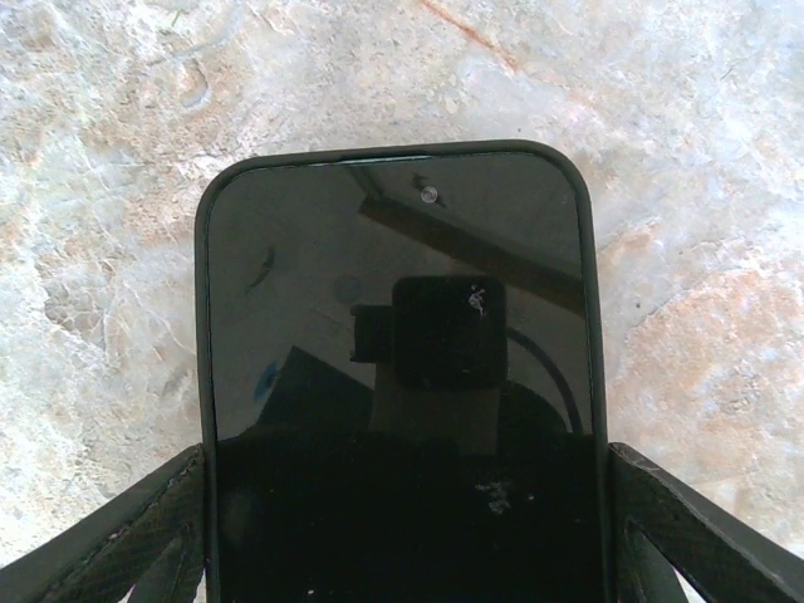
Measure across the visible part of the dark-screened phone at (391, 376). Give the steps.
True size: about 7.3 cm
Opposite edges: (201, 384), (601, 369)
Size in pixels = sqrt((601 - 201)^2 + (384 - 369)^2) = 400 px
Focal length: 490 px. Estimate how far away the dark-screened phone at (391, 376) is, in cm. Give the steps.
Depth = focal length * true size / size in pixels = 490 * 7.3 / 400 = 8.9 cm
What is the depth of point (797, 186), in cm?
11.0
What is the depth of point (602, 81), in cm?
10.8
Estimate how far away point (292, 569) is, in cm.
8.7
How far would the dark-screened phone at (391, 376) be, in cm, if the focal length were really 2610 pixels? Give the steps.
Depth = focal length * true size / size in pixels = 2610 * 7.3 / 400 = 47.6 cm
